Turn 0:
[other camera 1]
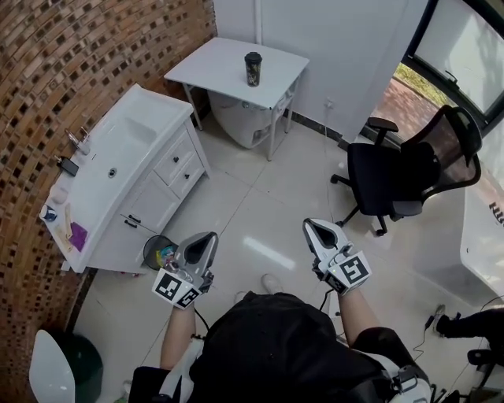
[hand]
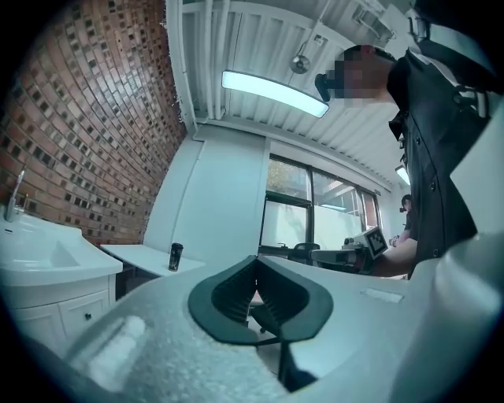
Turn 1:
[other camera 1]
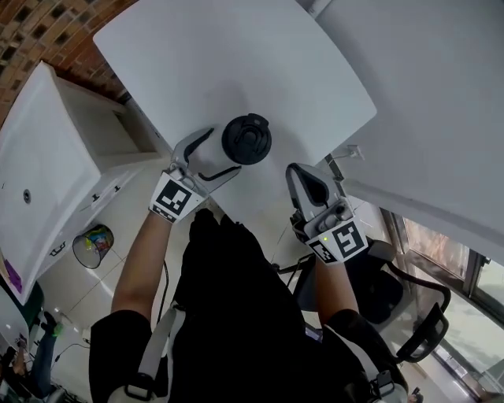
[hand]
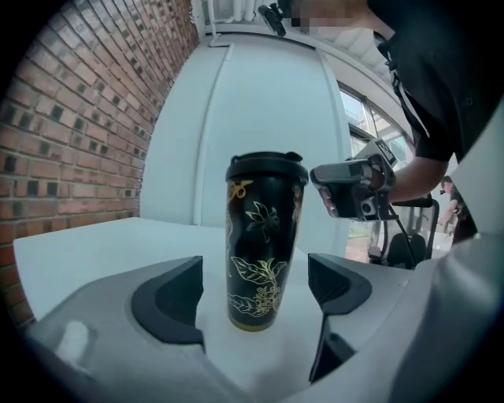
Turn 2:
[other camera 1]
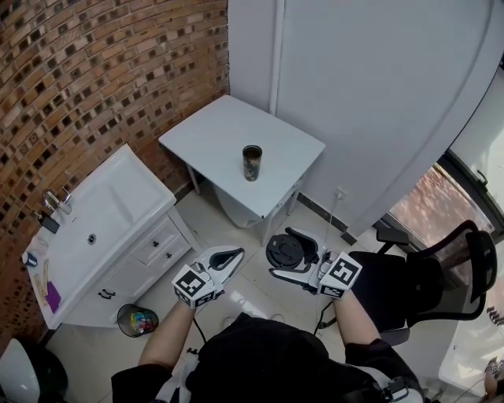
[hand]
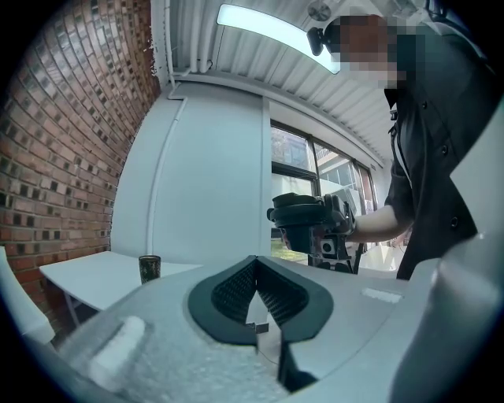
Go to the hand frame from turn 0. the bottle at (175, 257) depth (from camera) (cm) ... 69
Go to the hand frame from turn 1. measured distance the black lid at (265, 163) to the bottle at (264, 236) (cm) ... 6
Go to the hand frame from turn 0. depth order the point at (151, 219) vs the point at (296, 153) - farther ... point at (296, 153)
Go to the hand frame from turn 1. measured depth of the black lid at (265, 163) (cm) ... 9
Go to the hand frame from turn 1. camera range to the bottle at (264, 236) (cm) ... 9
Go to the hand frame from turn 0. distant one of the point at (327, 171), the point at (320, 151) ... point at (327, 171)
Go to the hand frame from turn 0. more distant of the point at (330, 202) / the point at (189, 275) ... point at (330, 202)
